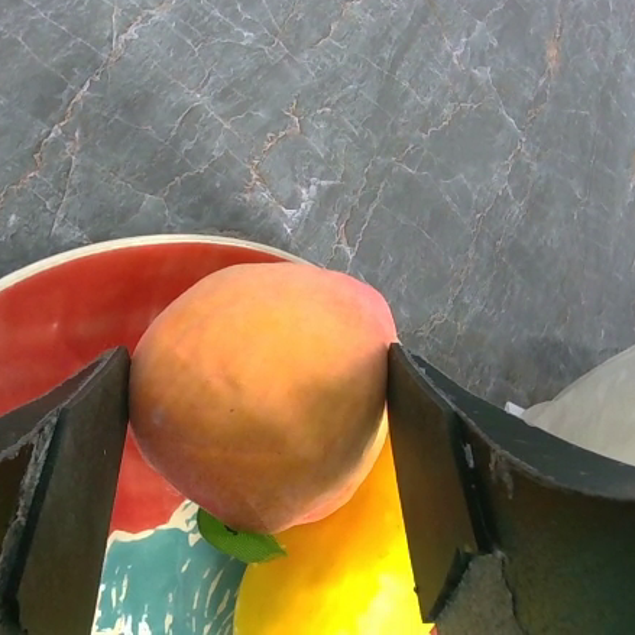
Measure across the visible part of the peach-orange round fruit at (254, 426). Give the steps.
Physical span ≈ 6.5 cm
Endpoints: (244, 529), (272, 263)
Span in pixels = √((272 − 244)² + (529 − 263)²) = 267 px
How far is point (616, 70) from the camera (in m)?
0.360
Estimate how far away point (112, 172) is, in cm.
19.2
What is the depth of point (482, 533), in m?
0.062
